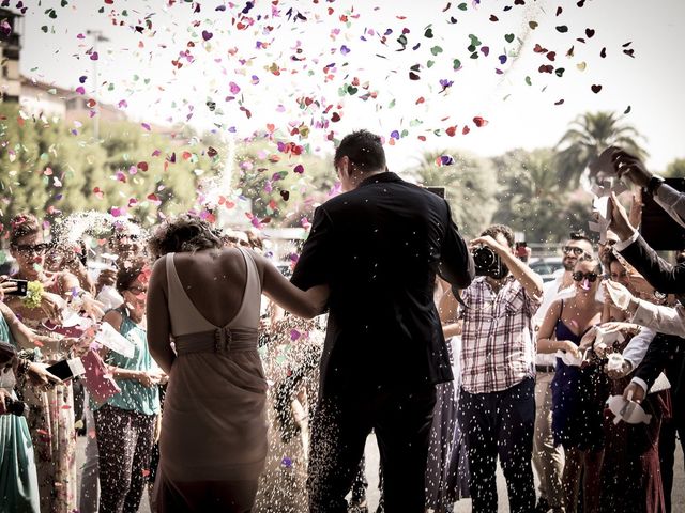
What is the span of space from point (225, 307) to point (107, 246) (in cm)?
349

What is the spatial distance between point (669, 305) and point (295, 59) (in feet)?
9.56

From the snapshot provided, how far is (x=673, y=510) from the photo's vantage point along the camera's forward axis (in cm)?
645

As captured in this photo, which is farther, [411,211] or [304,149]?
[304,149]

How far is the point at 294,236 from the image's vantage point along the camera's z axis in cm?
697

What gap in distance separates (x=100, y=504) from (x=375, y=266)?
277 centimetres

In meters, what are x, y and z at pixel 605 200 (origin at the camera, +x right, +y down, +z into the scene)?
(1.28, -0.27, 4.57)

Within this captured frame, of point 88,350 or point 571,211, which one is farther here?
point 571,211

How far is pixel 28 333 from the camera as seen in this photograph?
541 centimetres

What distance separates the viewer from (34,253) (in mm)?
5953

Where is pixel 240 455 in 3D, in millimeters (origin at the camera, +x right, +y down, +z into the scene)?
(-428, 835, 3918)

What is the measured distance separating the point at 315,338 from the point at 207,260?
2.58m

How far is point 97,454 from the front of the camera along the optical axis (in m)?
5.88

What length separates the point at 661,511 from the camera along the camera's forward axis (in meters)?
5.53

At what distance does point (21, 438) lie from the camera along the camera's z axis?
525cm

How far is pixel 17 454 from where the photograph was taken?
5207 mm

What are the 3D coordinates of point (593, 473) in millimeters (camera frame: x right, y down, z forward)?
(1641, 1424, 6121)

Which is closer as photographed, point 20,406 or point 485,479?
point 20,406

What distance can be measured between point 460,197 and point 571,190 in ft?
28.3

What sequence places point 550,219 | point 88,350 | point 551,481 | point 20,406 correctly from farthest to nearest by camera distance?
point 550,219 > point 551,481 > point 88,350 > point 20,406

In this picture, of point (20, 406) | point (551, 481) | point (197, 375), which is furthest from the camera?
point (551, 481)

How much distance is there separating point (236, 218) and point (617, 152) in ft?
12.3

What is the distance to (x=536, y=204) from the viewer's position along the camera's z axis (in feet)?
221
